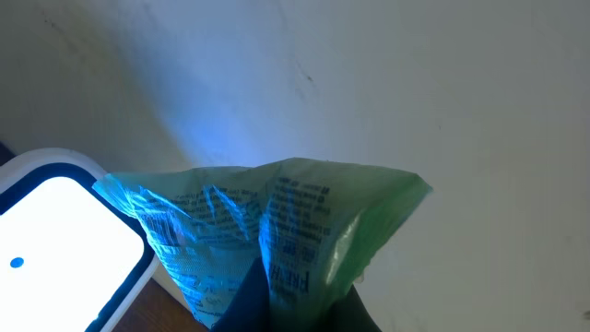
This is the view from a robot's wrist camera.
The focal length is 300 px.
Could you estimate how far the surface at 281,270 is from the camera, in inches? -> 3 inches
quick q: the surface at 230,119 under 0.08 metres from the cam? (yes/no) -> no
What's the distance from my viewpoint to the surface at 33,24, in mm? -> 153 millimetres
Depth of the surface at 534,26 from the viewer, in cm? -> 13 centimetres
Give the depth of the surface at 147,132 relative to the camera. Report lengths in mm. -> 183 millimetres
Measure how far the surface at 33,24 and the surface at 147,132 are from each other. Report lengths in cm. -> 8 centimetres
